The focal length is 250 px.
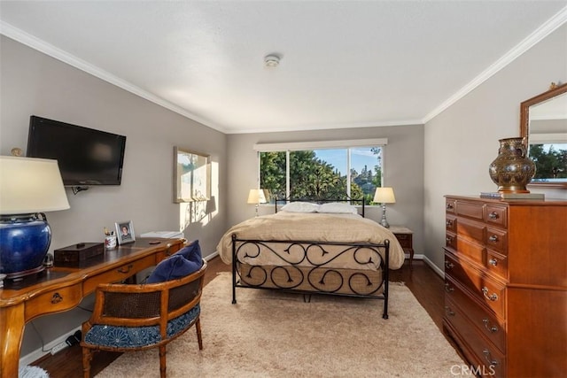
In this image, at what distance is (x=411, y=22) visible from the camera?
187 cm

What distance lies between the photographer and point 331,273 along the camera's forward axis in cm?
284

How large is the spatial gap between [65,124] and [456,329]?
12.4ft

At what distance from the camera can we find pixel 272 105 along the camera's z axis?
153 inches

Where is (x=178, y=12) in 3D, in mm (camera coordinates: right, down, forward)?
(-731, -1228, 1770)

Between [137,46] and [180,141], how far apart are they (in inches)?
75.5

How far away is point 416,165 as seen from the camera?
4.84 metres

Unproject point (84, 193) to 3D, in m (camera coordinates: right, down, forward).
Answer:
(-1.96, 0.04, 2.51)

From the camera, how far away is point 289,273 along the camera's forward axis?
9.61 ft

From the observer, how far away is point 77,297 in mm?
1660

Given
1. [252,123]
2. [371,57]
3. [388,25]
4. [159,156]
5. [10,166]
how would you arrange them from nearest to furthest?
[10,166]
[388,25]
[371,57]
[159,156]
[252,123]

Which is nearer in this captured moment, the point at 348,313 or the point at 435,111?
the point at 348,313

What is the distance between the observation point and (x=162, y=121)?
11.9 feet

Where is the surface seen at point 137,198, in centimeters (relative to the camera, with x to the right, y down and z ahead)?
(-183, 12, 318)

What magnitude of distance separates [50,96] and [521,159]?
3.70 metres

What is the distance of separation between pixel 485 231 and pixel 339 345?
147 cm

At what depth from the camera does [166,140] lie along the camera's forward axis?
371cm

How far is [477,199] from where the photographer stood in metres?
1.88

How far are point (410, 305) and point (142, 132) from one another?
12.7 feet

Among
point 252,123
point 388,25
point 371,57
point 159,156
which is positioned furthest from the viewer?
point 252,123

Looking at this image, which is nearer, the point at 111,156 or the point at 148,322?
the point at 148,322

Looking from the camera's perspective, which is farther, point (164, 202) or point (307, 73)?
point (164, 202)

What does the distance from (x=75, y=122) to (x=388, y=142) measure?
15.6 feet
